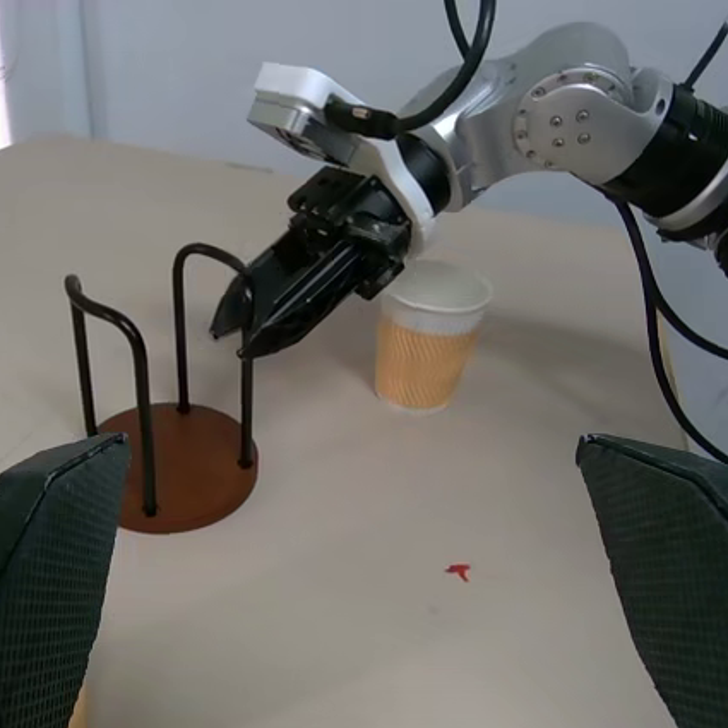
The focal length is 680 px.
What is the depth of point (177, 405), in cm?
43.3
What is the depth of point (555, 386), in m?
0.470
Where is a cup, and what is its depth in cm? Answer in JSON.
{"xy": [434, 309], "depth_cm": 39.8}
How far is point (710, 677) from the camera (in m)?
0.072
